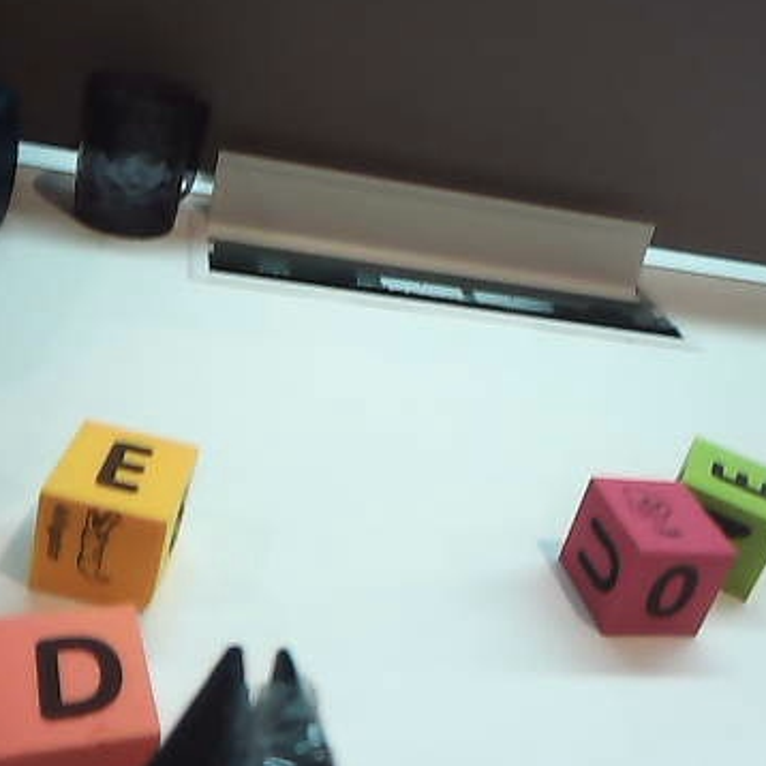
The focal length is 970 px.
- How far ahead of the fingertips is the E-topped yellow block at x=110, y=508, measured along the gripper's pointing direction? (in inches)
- 8.6 in.
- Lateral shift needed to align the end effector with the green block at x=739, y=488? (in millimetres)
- Right 201 mm.
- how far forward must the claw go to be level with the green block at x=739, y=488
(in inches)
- 12.5 in.
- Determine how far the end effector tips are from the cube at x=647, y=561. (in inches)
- 14.5 in.
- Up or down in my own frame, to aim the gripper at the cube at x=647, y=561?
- Down.
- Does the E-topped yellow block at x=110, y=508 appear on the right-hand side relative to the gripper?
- Nope.
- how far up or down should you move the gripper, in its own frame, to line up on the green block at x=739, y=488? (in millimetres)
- Down 240 mm.
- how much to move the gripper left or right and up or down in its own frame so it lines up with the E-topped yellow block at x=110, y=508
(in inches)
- Left 3.3 in and down 6.7 in.
